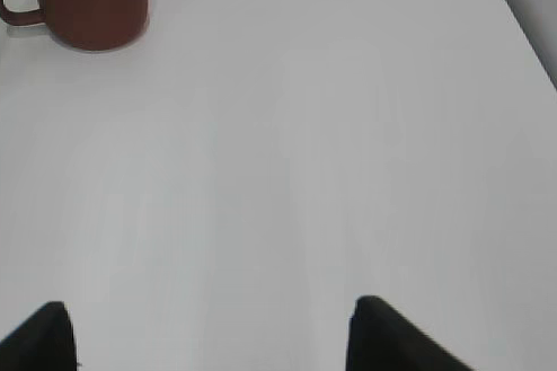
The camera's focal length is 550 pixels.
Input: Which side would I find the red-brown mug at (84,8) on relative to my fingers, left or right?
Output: left
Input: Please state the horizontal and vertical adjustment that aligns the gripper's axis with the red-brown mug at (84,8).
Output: left: 8.9 centimeters, up: 5.1 centimeters
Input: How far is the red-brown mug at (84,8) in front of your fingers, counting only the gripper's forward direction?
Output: roughly 33.9 centimeters
